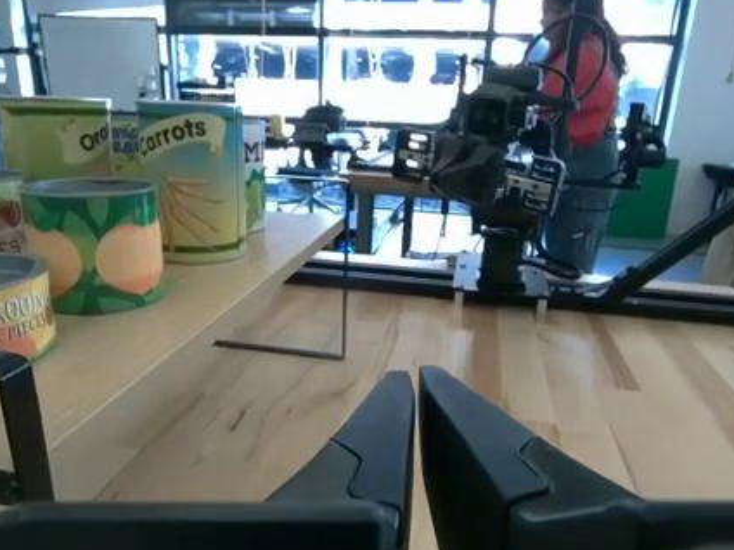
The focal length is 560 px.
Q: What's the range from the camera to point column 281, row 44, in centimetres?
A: 407.9 cm
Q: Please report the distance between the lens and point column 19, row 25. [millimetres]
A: 3967 mm
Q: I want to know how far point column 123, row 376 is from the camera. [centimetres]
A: 21.3 cm
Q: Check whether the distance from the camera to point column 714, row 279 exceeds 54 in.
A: yes
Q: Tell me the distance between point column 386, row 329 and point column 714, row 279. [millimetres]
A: 2054 mm
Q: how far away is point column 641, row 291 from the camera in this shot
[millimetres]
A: 764 mm
